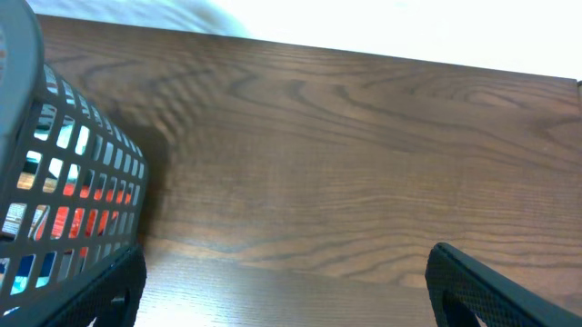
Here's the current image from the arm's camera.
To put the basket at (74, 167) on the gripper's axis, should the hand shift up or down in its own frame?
down
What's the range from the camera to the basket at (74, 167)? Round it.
25 cm
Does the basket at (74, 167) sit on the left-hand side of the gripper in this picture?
yes
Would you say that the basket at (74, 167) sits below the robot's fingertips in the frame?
no
